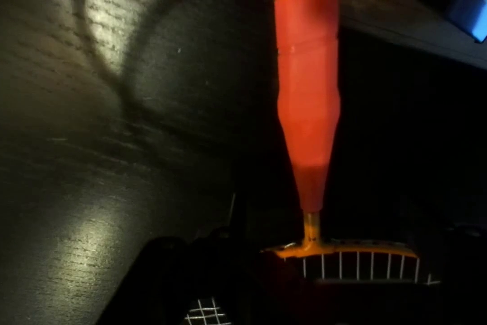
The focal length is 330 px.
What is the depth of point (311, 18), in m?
0.119
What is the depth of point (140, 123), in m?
0.162
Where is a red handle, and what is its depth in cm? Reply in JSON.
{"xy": [305, 17], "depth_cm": 11.9}
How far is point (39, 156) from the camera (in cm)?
16.7
